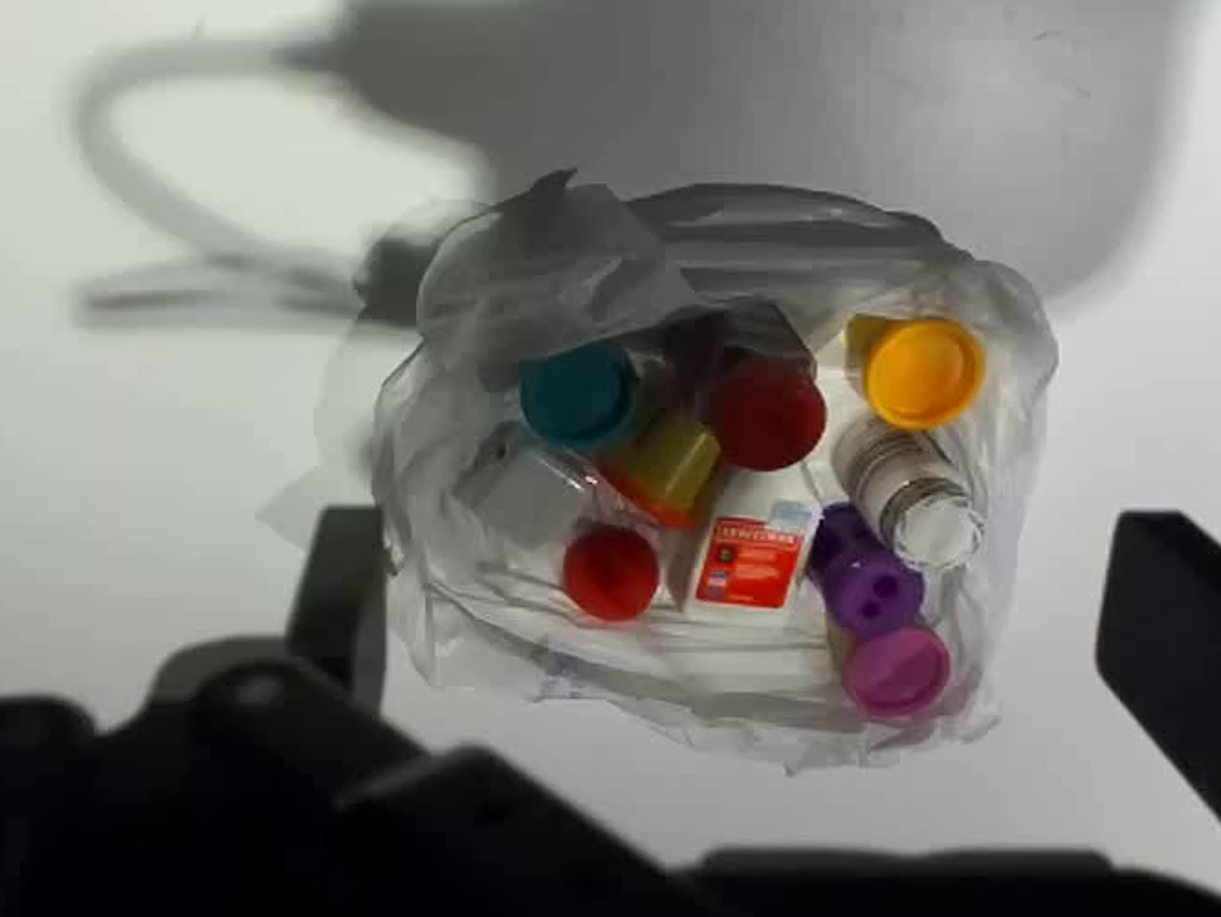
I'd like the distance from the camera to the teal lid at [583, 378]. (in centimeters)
approximately 57.8 centimeters
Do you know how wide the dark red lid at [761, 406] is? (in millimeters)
approximately 46 millimeters
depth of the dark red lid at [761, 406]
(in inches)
approximately 22.0 inches
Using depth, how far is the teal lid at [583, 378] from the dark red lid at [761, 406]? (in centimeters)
approximately 7.6 centimeters
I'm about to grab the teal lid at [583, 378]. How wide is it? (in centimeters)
approximately 5.0 centimeters
